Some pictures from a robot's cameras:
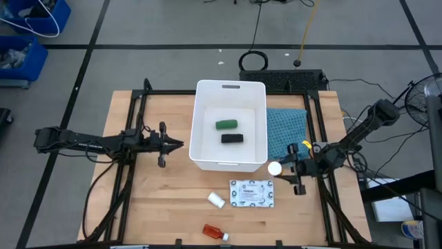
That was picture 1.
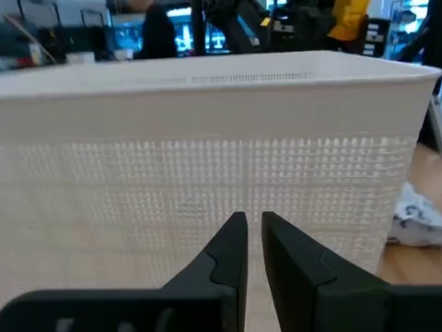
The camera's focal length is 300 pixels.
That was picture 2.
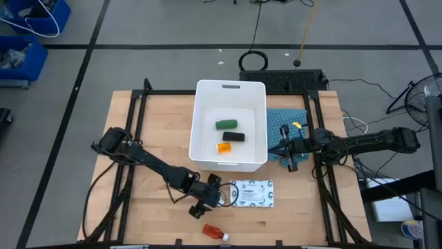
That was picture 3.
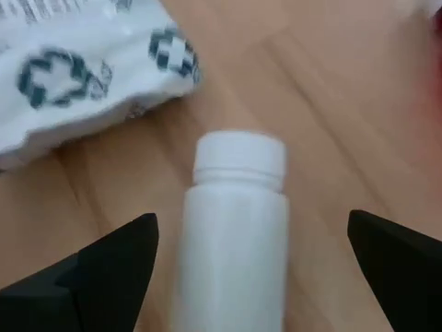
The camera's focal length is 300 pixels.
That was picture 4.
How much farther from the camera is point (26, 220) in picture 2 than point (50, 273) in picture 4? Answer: 11.4 centimeters
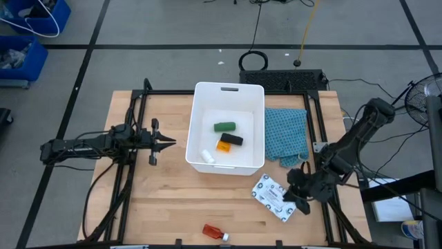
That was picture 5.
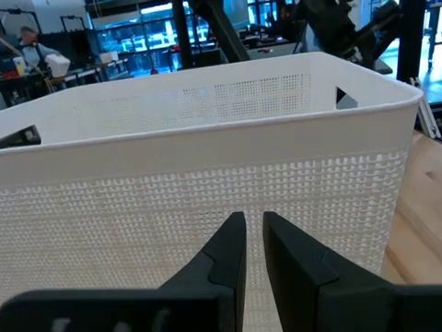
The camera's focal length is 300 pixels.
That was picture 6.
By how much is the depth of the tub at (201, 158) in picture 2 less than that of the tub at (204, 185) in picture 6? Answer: 3.2 centimeters
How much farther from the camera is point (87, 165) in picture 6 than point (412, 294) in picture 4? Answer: 10.3 centimeters
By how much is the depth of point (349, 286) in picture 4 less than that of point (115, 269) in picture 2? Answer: 6.7 centimeters
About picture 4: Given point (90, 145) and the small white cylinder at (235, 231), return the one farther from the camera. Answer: point (90, 145)
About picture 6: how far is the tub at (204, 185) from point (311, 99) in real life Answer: around 26.3 centimeters
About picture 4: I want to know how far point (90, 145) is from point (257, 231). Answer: around 9.8 centimeters
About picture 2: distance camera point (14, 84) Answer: around 32.8 centimeters
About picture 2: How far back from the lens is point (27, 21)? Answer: around 369.3 centimeters
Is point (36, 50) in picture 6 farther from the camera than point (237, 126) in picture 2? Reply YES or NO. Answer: YES
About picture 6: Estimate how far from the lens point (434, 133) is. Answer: around 63.0 centimeters
